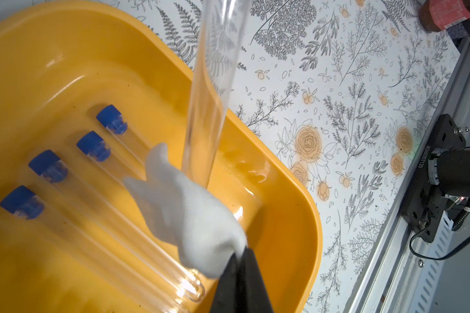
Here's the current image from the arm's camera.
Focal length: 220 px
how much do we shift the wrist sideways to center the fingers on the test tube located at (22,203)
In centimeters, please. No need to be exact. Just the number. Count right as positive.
-14
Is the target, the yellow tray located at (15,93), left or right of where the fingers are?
left
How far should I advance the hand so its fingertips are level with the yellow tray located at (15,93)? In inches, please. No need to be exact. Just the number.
3
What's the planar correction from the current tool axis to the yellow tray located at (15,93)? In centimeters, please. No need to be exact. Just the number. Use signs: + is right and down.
[-14, -5]
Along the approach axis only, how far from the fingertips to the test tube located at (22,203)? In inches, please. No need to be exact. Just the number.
2
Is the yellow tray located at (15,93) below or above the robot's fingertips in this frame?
above
